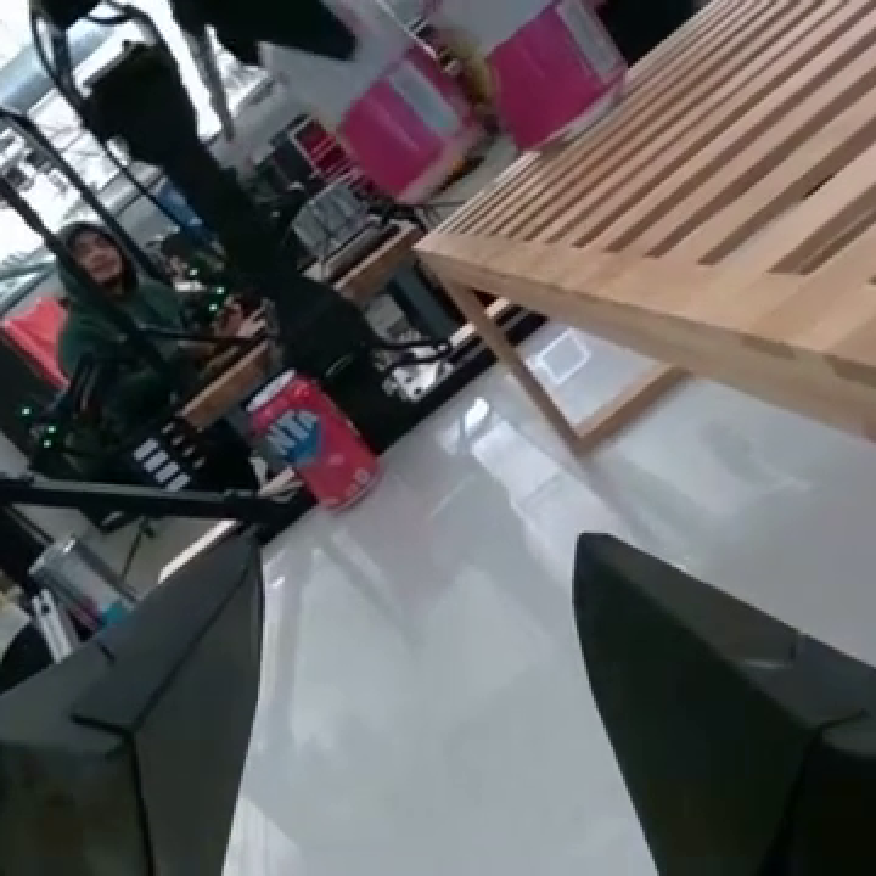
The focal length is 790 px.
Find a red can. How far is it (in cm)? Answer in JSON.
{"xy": [302, 424], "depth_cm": 69.5}
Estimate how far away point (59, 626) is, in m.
0.735
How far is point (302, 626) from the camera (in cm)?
58.5
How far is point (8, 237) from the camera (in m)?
4.613
